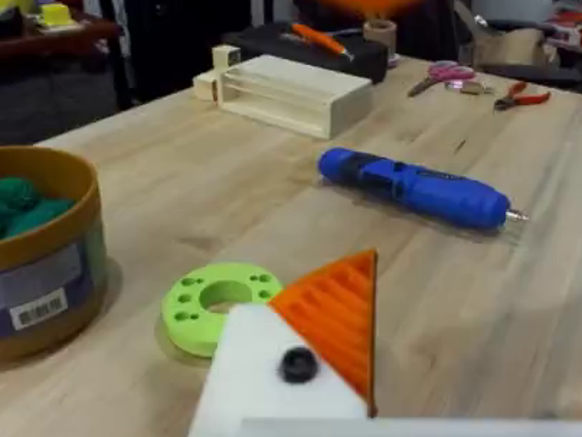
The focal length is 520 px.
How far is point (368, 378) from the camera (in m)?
0.126
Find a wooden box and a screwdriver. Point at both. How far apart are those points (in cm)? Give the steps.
Wooden box: pixel (311, 98), depth ≈ 66.9 cm
Screwdriver: pixel (455, 198), depth ≈ 50.4 cm
Gap across the image ≈ 20.7 cm
Depth gap = 66.9 − 50.4 = 16.5 cm
Total distance = √(gap across the image² + depth gap²) = √(20.7² + 16.5²) = 26.5 cm
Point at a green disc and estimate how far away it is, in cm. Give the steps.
Position in the image: (221, 284)
Edges: (171, 340), (251, 265)
Span in the image = √((251 − 171)² + (340 − 265)²) = 110 px
Physical span ≈ 8.5 cm
Depth = focal length × physical span / span in the image = 520 × 8.5 / 110 = 40.2 cm
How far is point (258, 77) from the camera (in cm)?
71.8
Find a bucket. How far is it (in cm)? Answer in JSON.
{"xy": [3, 296], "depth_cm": 31.0}
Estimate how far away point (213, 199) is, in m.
0.536
